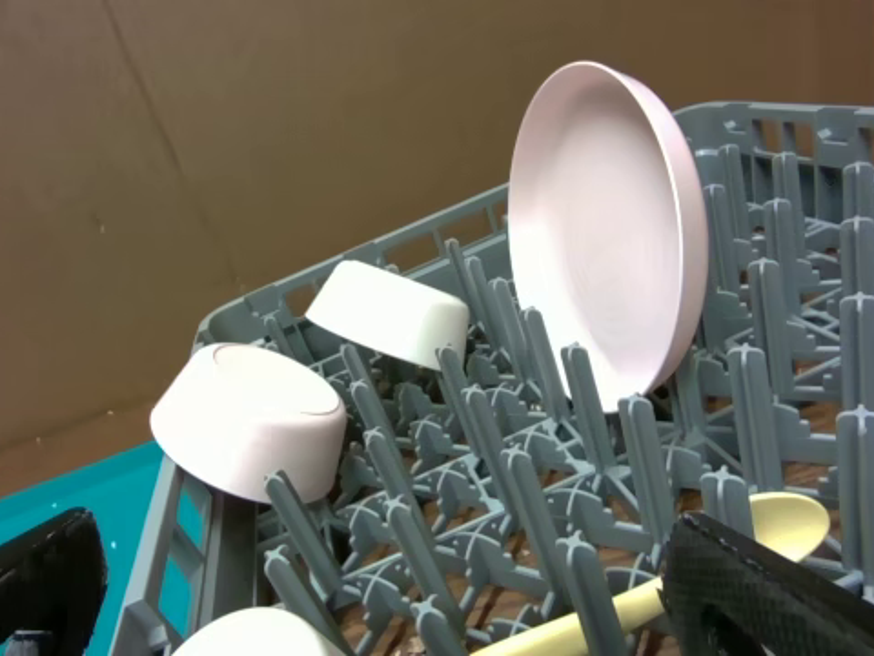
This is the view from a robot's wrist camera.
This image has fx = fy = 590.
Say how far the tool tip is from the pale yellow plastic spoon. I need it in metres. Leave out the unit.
0.217
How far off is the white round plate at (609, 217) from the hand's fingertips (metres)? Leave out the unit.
0.294
